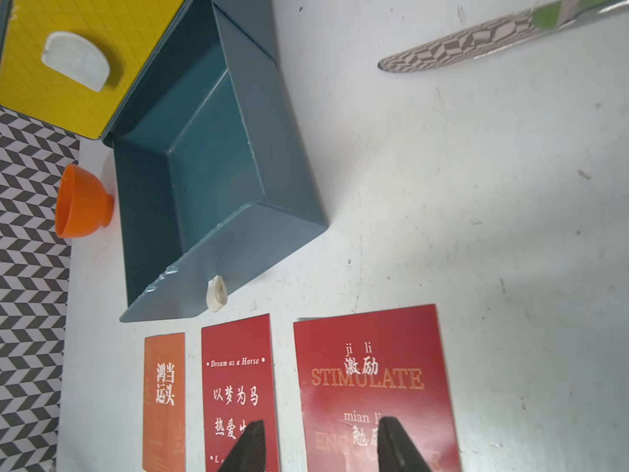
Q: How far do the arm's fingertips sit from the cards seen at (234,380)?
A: about 159 mm
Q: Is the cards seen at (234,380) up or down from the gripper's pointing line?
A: down
